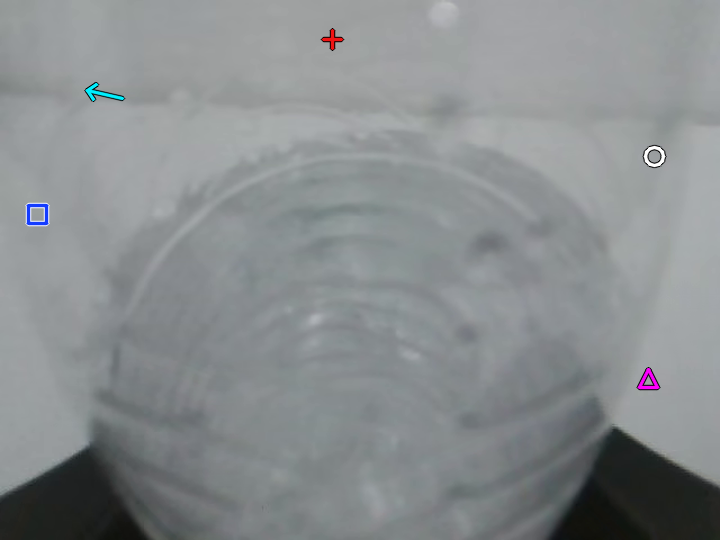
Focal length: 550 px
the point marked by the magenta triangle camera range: 207 mm
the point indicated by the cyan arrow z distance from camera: 460 mm
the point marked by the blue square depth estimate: 338 mm
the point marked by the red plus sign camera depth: 377 mm
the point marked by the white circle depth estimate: 316 mm
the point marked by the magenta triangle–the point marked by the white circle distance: 160 mm
